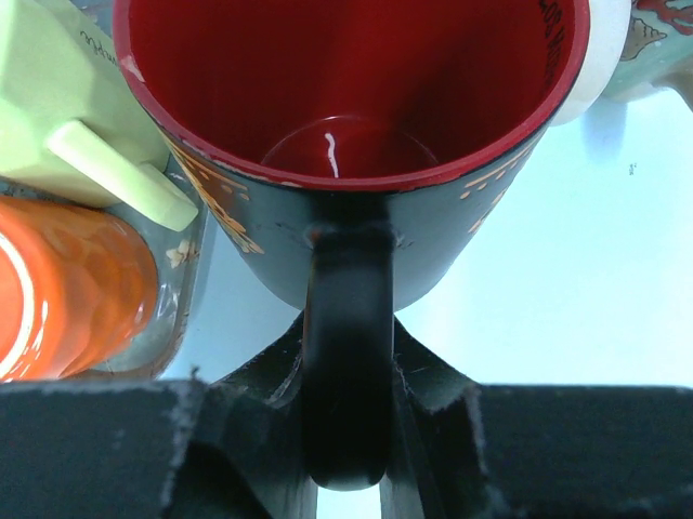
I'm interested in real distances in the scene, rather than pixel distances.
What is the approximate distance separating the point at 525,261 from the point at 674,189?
100 millimetres

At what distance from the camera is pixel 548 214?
0.807 ft

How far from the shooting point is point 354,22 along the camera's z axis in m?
0.141

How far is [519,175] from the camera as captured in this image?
245 millimetres

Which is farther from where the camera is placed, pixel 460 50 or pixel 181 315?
pixel 181 315

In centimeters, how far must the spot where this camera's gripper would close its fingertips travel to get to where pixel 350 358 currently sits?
7.0

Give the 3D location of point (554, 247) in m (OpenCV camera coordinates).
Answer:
(0.119, -0.009, 0.246)

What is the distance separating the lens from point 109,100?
0.548 feet

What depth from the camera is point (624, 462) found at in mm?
31

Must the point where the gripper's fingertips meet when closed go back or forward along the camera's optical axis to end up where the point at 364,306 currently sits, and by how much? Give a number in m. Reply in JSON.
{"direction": "back", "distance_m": 0.066}

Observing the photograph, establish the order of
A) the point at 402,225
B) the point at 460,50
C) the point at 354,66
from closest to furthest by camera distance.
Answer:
the point at 402,225, the point at 460,50, the point at 354,66

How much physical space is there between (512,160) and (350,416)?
0.185ft

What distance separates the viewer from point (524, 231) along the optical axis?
0.245m

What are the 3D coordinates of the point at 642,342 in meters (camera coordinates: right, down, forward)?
(0.171, 0.047, 0.246)

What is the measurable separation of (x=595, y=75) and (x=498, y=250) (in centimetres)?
12.5

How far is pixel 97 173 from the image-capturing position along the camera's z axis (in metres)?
0.162

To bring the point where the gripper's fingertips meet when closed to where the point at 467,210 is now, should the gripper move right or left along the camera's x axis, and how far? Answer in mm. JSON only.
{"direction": "right", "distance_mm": 26}

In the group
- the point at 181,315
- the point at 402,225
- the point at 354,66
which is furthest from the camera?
the point at 181,315

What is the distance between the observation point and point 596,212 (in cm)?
24.7

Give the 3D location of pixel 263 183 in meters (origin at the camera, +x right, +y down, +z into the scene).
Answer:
(-0.015, -0.014, 0.073)

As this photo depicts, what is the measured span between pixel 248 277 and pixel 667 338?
0.247m

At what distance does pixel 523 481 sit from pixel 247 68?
0.459ft

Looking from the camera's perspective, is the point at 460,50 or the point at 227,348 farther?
the point at 227,348

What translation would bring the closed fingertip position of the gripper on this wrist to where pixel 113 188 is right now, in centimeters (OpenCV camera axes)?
(-9.4, -4.6, 1.8)

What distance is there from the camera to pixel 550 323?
0.244 metres

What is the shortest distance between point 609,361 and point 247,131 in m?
0.235
